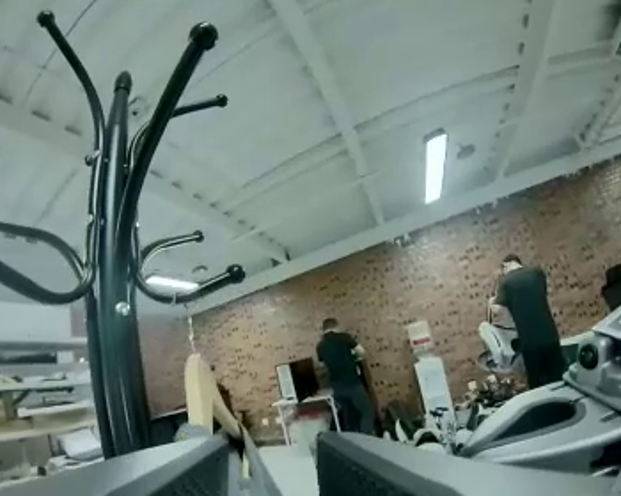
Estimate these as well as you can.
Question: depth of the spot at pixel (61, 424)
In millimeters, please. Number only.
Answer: 1303

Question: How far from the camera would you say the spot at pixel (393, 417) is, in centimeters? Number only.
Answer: 257.9

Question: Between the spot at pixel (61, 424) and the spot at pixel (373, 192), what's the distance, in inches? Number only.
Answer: 143.4

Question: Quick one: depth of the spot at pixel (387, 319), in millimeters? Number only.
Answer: 3222

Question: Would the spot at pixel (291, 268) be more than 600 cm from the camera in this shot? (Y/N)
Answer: N

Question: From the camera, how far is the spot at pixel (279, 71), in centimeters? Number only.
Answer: 152.6

